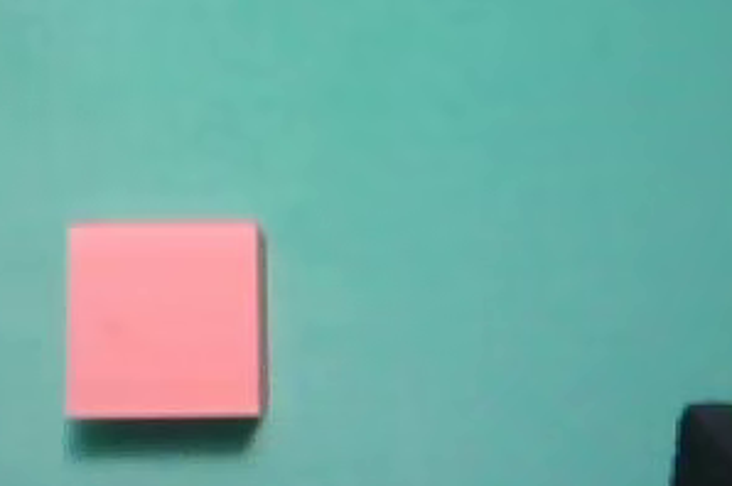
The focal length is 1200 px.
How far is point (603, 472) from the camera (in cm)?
21.8
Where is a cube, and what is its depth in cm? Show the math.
Position in the image: (160, 293)
Edge pixels: (165, 224), (165, 418)
Size in the image = 418 - 224 = 194 px
Real size ≈ 3.1 cm
Depth = focal length × real size / size in the image = 1200 × 3.1 / 194 = 19.2 cm
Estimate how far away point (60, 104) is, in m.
0.231
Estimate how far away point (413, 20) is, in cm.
23.6
